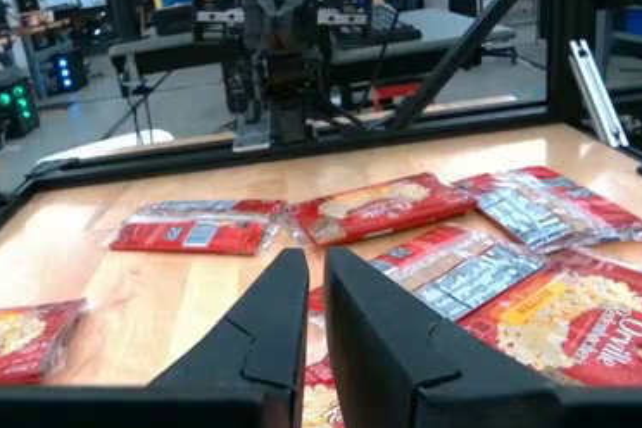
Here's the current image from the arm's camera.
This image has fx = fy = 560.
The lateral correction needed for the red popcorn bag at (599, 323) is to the right.
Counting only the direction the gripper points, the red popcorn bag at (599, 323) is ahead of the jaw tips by 199 mm.
